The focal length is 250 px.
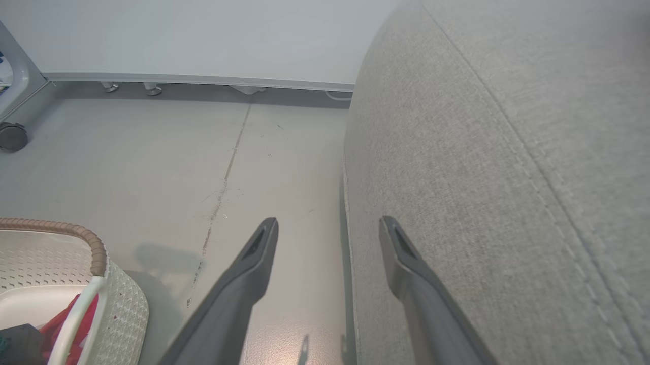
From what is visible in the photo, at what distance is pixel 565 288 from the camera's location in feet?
0.244

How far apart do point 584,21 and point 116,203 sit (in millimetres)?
604

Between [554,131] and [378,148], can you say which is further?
[378,148]

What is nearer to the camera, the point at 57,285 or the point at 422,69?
the point at 422,69

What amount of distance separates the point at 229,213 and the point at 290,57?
365mm

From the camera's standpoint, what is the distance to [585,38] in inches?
4.85

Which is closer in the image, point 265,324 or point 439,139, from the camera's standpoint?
point 439,139

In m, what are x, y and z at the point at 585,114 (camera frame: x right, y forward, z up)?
(0.104, 0.094, 0.027)

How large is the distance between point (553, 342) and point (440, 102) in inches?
4.74

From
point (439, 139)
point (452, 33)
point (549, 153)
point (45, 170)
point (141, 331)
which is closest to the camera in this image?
point (549, 153)

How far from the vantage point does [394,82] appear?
0.195 meters

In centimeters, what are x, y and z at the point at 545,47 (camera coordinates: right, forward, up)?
(11.7, 12.4, 7.0)

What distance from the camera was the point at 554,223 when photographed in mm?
82

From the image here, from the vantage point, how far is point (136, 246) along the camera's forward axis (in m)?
0.385

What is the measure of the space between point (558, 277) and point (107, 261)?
31.8cm

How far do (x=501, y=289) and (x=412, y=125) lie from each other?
0.106m

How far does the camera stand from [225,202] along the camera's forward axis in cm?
44.5

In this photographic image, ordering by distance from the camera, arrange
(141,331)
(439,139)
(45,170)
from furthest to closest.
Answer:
(45,170), (141,331), (439,139)

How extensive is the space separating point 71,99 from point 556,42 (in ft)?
2.913

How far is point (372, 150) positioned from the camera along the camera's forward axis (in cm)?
21.4

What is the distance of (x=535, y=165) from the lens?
3.68 inches

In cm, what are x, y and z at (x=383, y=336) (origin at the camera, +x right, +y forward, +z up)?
(4.3, 17.5, -11.0)

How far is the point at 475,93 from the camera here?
12.8 cm
